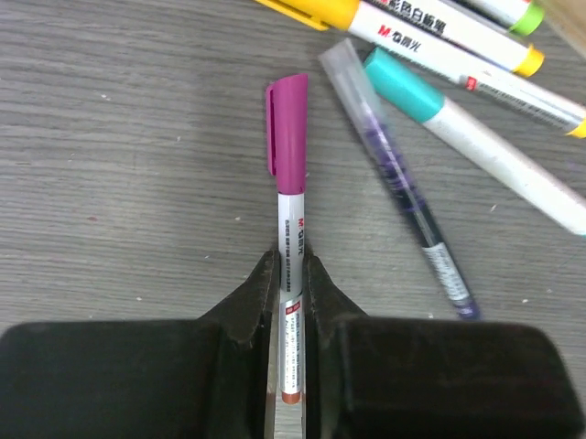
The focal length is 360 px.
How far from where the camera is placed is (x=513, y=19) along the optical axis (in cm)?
11.9

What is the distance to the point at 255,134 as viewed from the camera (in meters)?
0.135

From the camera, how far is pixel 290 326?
153 mm

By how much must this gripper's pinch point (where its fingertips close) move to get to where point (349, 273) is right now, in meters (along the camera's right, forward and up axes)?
(0.026, 0.006, -0.006)

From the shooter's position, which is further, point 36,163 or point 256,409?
point 36,163

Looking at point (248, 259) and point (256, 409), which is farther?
point (248, 259)

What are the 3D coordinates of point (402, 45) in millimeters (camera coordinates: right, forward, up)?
(36, 119, 59)

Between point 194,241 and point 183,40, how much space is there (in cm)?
7.5

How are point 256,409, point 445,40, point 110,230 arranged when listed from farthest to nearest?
1. point 110,230
2. point 445,40
3. point 256,409

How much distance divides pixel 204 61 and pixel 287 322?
107 mm

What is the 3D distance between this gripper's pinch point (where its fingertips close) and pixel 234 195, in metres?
0.035

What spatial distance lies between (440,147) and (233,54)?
8.6 cm

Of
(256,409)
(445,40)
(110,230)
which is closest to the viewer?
(256,409)

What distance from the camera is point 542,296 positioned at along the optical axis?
16.5cm

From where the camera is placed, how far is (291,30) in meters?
0.125

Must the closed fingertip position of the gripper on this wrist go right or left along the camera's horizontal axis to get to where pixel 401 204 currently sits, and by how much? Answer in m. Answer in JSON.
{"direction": "right", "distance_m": 0.044}

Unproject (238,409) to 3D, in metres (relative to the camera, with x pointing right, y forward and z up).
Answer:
(-0.009, 0.060, -0.032)

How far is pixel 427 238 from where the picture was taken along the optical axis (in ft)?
0.465

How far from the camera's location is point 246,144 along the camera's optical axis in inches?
5.35

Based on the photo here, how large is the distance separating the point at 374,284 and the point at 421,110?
7.5cm

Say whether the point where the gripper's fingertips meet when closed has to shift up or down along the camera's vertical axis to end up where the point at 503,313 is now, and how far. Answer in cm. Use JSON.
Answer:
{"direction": "down", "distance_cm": 2.6}

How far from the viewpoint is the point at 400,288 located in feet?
0.523

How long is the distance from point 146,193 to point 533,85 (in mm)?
149

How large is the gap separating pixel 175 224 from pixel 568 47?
16.3 centimetres

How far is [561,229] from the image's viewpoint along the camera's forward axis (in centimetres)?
15.5

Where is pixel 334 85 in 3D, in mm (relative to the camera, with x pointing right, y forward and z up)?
(14, 127, 48)
